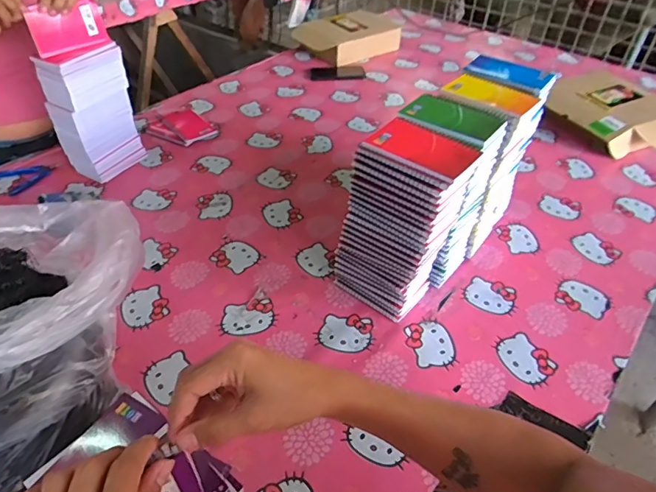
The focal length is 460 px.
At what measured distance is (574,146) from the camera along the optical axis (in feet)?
3.937

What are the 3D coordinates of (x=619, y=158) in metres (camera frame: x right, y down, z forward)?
(0.765, -0.229, 1.226)

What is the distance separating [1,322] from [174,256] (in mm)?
368

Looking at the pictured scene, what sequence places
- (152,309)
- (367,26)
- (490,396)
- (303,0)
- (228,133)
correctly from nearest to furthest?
(490,396) < (152,309) < (228,133) < (367,26) < (303,0)

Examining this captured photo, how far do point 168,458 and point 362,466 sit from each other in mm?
330

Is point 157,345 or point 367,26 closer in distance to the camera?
point 157,345

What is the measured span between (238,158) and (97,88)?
32.7 centimetres

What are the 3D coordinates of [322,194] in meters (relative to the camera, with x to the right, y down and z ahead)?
(-0.012, -0.114, 1.020)

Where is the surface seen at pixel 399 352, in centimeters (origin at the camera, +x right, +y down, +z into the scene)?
(11.0, 16.5, 71.8)

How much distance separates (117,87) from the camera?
983 millimetres

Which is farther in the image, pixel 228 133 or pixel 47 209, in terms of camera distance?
pixel 228 133

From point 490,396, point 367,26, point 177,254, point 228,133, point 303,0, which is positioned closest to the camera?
point 490,396

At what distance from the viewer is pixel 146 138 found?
1185mm

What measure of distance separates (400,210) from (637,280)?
1.798ft

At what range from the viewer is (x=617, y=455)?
1626 mm

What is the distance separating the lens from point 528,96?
0.749 meters

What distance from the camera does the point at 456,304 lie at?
0.795 m

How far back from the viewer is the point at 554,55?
69.18 inches

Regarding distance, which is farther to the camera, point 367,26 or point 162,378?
point 367,26

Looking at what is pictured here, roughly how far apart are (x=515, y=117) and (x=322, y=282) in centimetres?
40.3

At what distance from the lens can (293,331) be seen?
2.434 ft

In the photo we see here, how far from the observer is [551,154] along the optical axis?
1165 mm

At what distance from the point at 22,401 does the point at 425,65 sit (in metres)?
1.466
